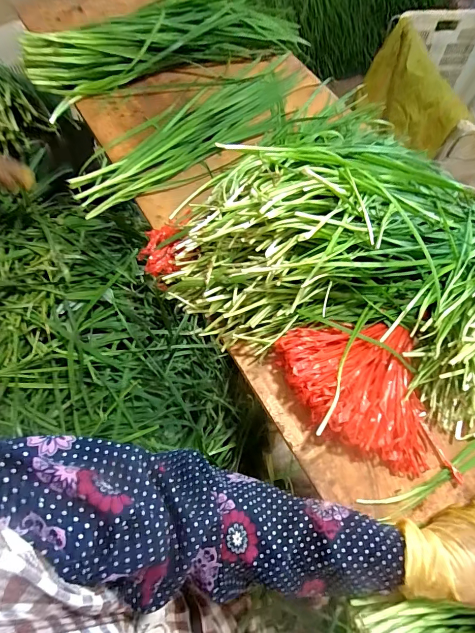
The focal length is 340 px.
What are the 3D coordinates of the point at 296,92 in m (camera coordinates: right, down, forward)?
(0.120, -0.447, 0.688)

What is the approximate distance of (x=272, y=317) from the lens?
0.443 meters

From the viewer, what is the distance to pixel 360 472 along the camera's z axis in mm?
406

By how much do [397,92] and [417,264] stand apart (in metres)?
1.276

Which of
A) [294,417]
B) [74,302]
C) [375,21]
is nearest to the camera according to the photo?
[294,417]

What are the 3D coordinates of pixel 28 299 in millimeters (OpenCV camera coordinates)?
(-357, -28, 609)

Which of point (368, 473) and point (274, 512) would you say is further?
point (368, 473)

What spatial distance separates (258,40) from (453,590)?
937mm

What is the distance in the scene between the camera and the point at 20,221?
2.345 ft

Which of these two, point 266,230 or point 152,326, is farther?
point 152,326

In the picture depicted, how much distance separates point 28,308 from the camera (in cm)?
59.8

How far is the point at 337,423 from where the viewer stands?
388 millimetres

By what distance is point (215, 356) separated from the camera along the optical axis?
89.8 cm

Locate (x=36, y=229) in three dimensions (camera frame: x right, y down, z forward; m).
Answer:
(-0.396, -0.172, 0.704)

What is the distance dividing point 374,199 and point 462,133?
950 millimetres

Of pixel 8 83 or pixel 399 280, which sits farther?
pixel 8 83

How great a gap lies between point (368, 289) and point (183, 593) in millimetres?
418

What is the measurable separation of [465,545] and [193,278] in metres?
0.382

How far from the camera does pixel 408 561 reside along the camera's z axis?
275mm

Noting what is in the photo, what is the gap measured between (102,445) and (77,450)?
0.72 inches

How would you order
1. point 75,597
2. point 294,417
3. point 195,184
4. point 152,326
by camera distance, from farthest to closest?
1. point 152,326
2. point 195,184
3. point 294,417
4. point 75,597

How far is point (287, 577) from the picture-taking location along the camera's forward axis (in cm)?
28.3

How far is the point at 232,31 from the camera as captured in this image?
705mm
